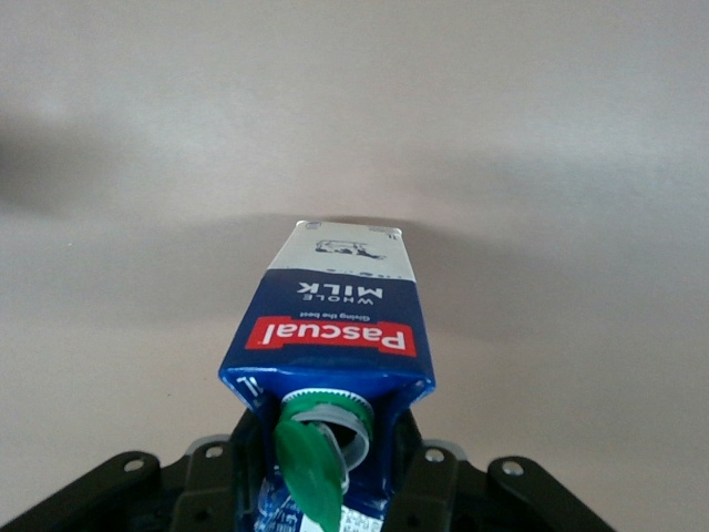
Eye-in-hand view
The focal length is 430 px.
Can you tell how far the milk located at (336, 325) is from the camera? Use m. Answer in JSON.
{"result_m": 0.151}
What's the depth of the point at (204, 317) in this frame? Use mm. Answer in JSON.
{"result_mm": 379}
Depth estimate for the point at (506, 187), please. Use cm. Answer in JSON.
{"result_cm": 35.4}
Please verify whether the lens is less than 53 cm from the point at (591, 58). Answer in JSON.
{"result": true}
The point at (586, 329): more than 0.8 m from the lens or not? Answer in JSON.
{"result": false}
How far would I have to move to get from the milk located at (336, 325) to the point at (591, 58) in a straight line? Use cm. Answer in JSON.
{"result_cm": 32.0}
